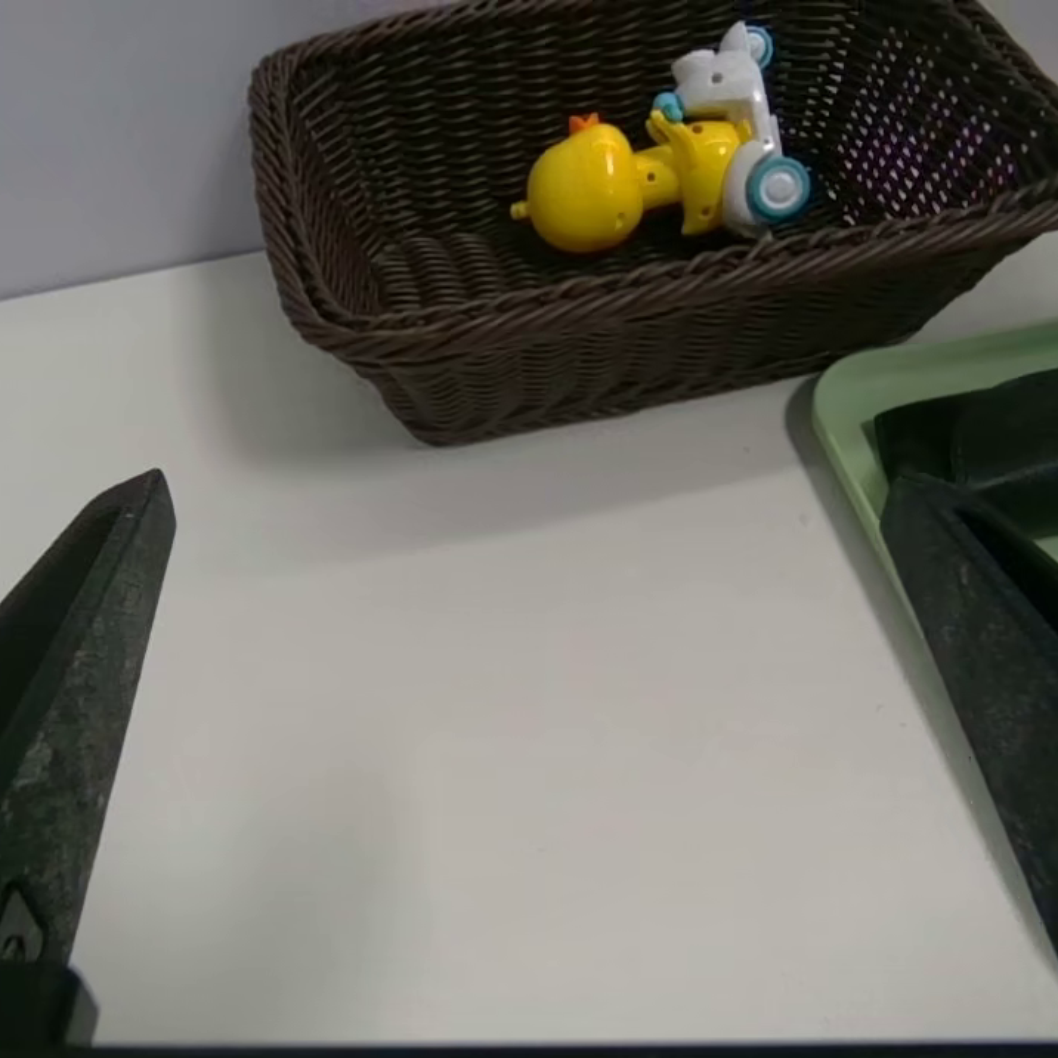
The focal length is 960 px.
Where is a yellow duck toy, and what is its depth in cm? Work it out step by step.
Position in the image: (599, 182)
Edge pixels: (528, 187), (725, 174)
Apparent span = √((725 - 528)² + (187 - 174)²) = 197 px
True span ≈ 8.9 cm
Depth = focal length × true span / apparent span = 960 × 8.9 / 197 = 43.4 cm
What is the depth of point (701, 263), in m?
0.318
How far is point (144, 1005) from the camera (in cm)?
29.6
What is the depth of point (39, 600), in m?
0.093
